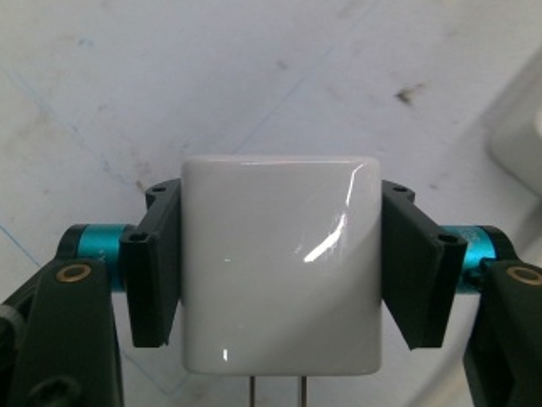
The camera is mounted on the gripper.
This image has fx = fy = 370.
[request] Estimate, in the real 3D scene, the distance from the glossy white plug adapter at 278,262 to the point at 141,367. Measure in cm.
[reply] 9.8 cm
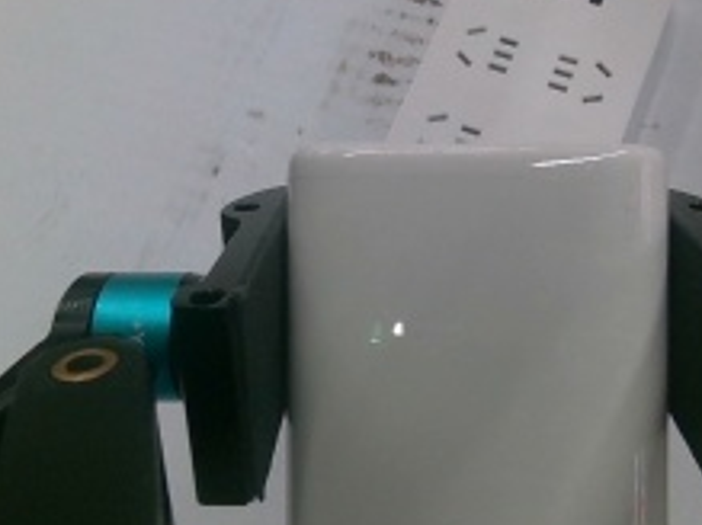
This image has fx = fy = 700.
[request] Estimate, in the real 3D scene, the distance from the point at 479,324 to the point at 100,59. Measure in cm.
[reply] 31.0 cm
